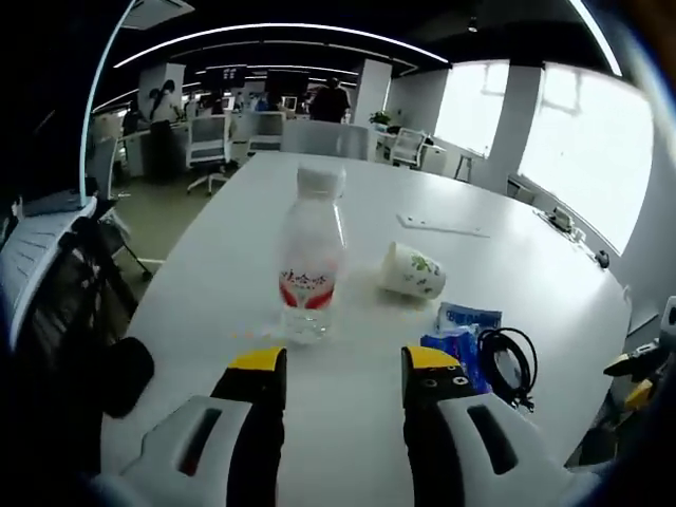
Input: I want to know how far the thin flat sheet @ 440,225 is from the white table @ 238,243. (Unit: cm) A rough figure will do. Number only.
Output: 45
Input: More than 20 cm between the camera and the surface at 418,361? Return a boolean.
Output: False
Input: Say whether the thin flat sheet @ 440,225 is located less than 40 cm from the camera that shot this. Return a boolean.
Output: False
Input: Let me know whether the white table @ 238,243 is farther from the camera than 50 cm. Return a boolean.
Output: False
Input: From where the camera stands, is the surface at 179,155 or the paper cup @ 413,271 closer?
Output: paper cup @ 413,271
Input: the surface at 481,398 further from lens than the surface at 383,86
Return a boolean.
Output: False
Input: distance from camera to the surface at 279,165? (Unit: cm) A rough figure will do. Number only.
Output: 71
